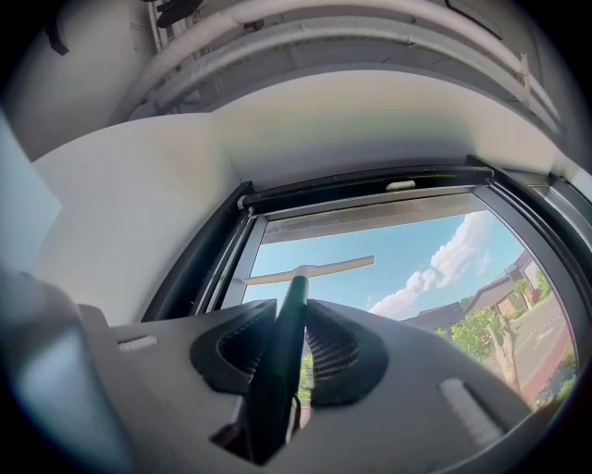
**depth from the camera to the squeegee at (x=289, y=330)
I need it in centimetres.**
9.3 centimetres

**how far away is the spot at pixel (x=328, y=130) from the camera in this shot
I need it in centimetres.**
33.4 centimetres

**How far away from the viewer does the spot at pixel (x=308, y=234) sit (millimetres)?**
396 millimetres

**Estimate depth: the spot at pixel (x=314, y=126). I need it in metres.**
0.330 metres

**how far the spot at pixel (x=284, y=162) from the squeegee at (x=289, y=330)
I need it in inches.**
17.1 inches

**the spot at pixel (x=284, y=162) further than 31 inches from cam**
no

